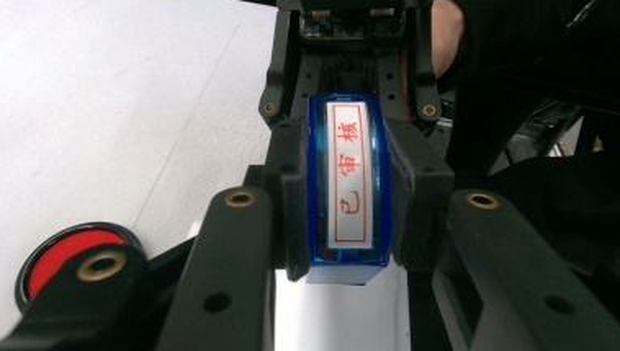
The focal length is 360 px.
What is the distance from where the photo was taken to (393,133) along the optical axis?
10.6 centimetres

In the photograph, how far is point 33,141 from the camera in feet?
0.938

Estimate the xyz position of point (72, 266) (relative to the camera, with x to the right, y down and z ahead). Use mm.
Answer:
(-41, 16, 61)

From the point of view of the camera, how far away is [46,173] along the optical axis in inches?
10.57

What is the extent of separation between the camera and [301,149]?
0.098 meters

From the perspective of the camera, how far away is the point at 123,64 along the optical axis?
36.3 centimetres

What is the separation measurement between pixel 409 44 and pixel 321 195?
106mm

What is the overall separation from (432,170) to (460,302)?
1.21 inches

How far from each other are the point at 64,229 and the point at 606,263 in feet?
0.935

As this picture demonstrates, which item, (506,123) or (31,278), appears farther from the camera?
(506,123)

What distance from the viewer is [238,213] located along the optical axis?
76 millimetres

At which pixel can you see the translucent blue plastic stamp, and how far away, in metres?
(347, 185), 0.102 metres

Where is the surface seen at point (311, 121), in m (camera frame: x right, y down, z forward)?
(0.001, -0.017, 0.114)

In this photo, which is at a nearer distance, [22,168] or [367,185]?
[367,185]

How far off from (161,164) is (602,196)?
38.4 cm

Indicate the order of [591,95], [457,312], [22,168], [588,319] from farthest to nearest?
[591,95] → [22,168] → [457,312] → [588,319]

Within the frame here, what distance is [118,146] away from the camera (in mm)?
295

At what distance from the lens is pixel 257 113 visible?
34.3 cm
